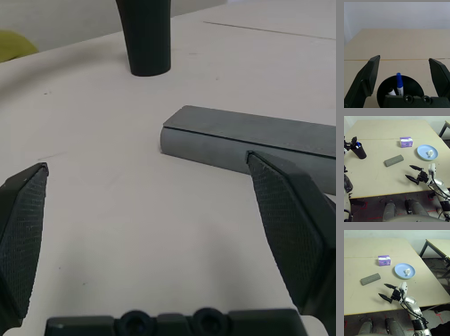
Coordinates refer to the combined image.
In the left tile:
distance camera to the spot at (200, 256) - 224 mm
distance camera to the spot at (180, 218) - 255 mm
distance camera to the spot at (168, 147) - 309 mm
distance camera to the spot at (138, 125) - 373 mm
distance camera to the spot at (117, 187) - 288 mm
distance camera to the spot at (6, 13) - 866 mm
